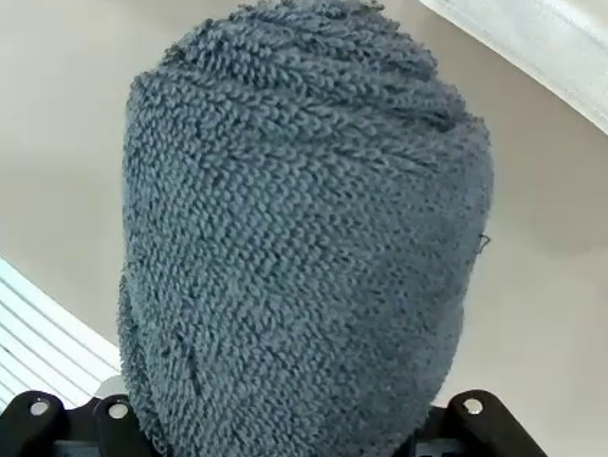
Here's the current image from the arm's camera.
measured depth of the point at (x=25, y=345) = 584 mm
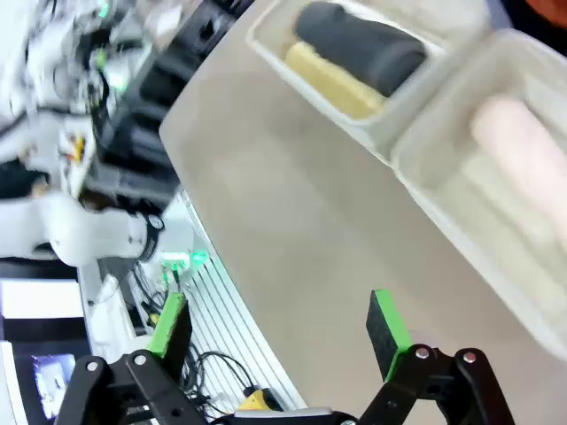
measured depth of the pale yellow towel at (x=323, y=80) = 419 mm
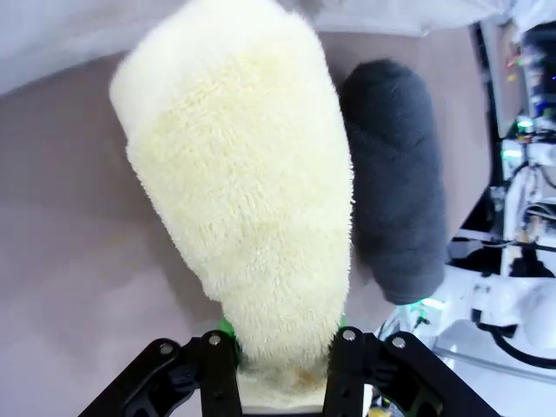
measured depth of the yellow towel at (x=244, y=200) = 96 mm
